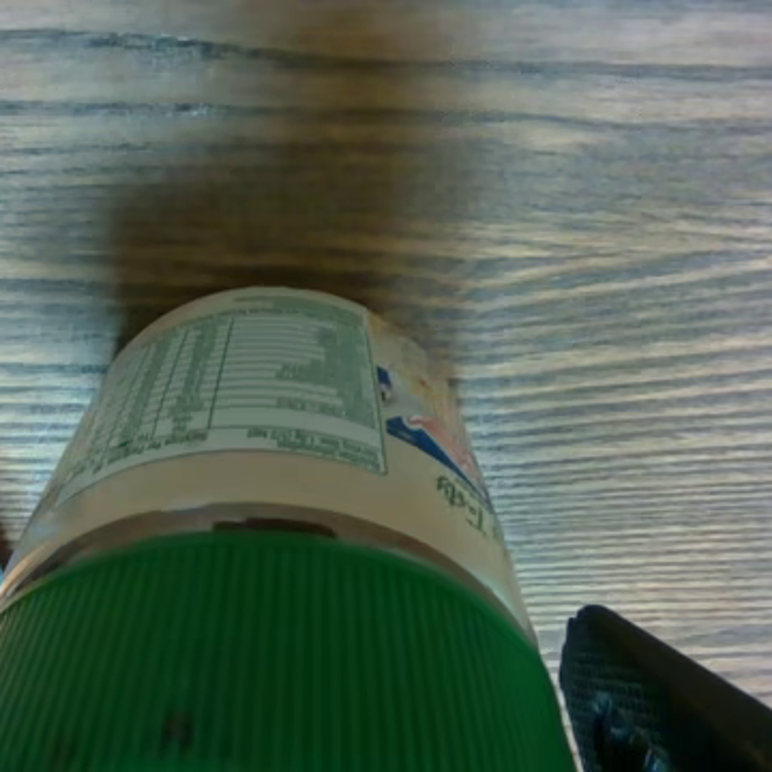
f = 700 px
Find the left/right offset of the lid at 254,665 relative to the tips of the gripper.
0.3 cm left
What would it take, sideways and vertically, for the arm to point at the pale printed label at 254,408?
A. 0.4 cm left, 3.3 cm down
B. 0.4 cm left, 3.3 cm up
B
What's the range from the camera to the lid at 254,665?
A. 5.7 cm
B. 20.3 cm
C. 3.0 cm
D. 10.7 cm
A
